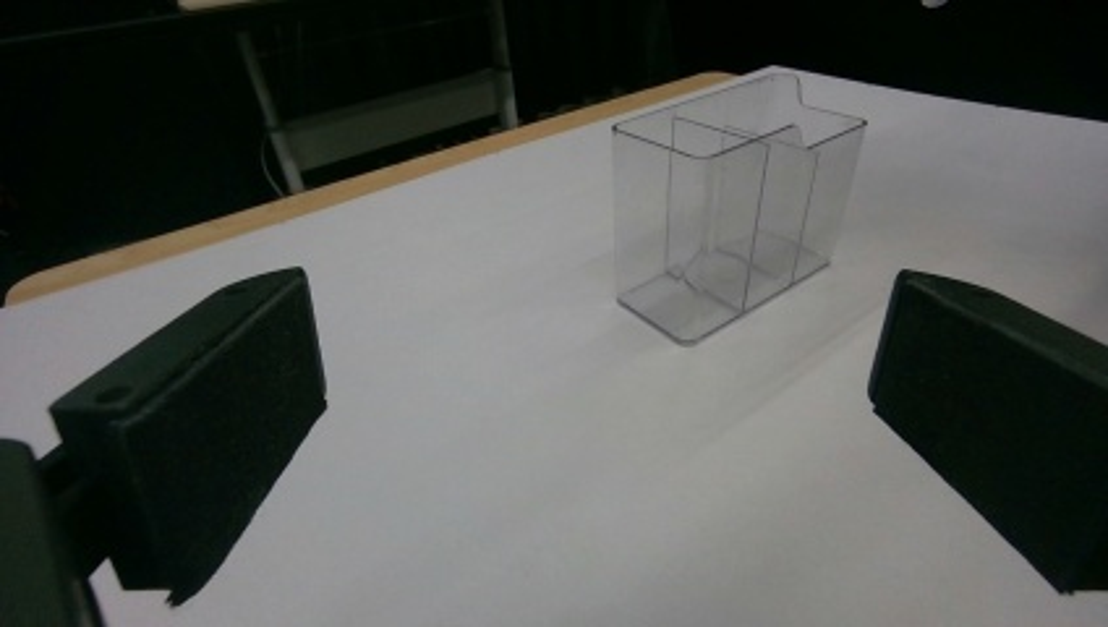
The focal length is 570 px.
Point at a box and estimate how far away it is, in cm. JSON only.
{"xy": [740, 197], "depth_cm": 26.2}
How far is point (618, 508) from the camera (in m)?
0.224
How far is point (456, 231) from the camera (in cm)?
42.7
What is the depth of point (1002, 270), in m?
0.330
